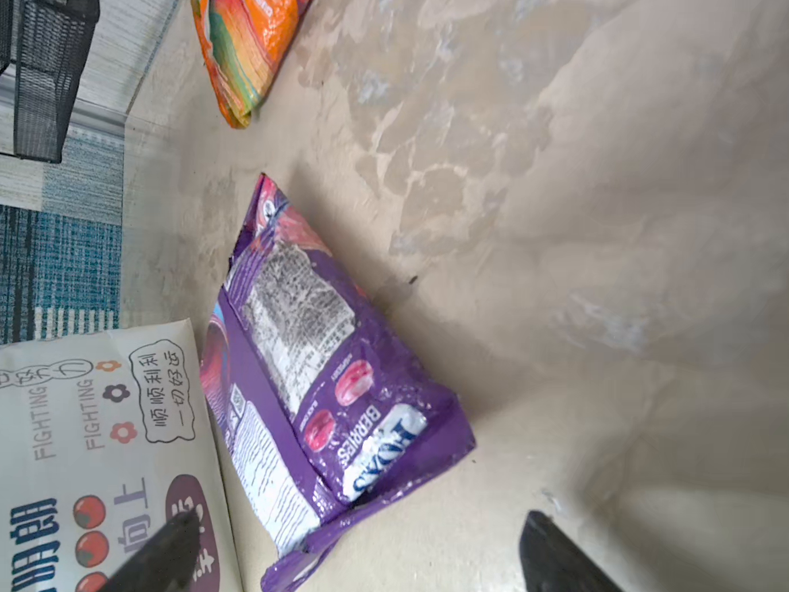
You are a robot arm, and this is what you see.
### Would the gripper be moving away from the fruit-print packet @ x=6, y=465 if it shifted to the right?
Yes.

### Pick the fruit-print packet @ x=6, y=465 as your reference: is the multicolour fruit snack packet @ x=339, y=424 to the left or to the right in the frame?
right

